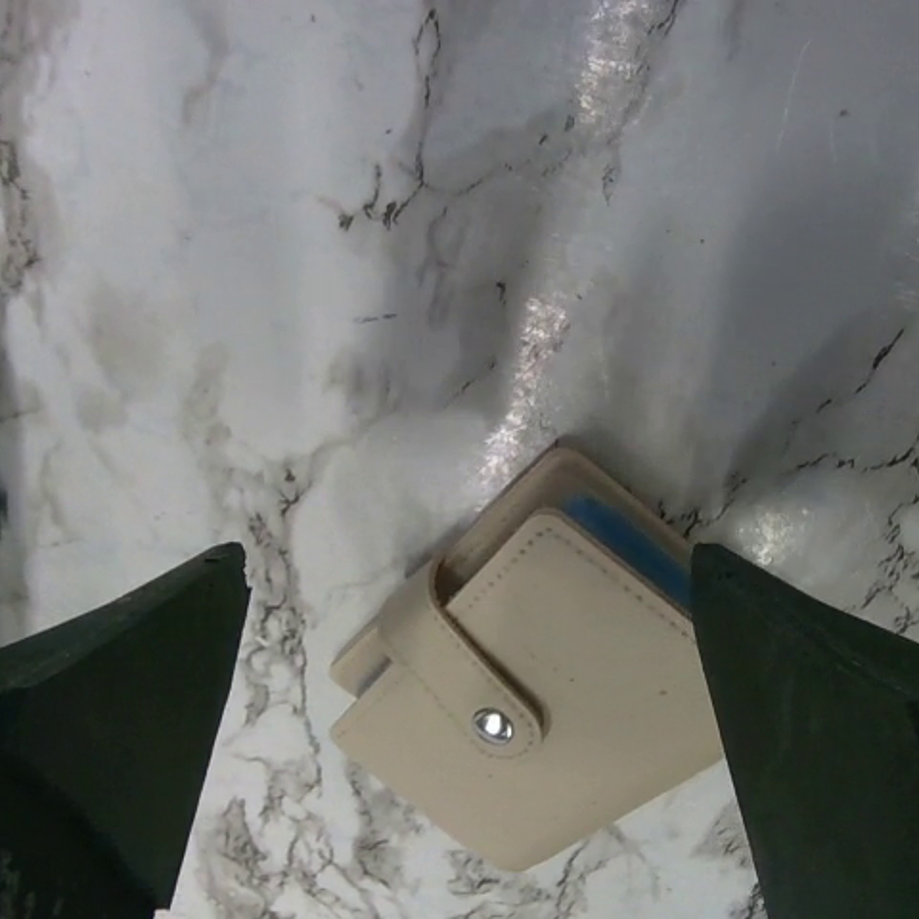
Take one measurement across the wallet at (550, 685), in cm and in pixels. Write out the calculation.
Real size ≈ 7.7 cm
Edge pixels: (434, 560), (653, 797)
Apparent size = √((653 − 434)² + (797 − 560)²) = 323 px
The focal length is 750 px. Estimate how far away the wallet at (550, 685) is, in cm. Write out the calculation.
Depth = focal length × real size ÷ apparent size = 750 × 7.7 ÷ 323 = 17.9 cm
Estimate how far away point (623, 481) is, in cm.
16.3
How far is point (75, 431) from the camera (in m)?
0.20
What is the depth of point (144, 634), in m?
0.10
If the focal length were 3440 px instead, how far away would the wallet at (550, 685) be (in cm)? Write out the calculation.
Depth = focal length × real size ÷ apparent size = 3440 × 7.7 ÷ 323 = 82.0 cm
